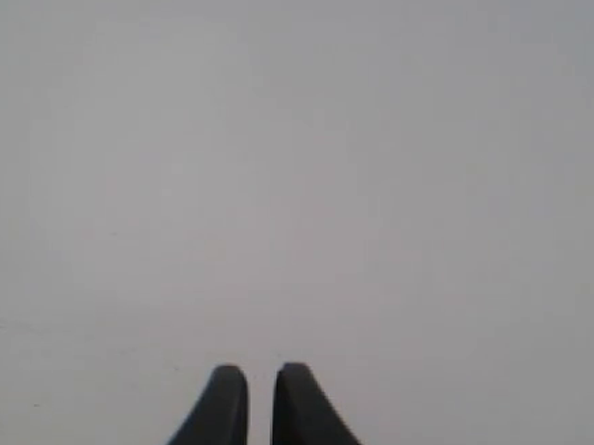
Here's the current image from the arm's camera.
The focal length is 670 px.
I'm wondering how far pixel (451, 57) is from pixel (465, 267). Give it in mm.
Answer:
188 millimetres
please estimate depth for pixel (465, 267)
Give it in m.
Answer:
0.626 metres
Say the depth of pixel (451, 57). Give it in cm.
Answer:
58.3 centimetres
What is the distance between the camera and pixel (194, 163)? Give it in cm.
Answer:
60.6 centimetres
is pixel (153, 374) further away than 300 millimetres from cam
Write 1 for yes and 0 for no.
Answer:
1
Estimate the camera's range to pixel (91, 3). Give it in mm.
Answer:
574 millimetres
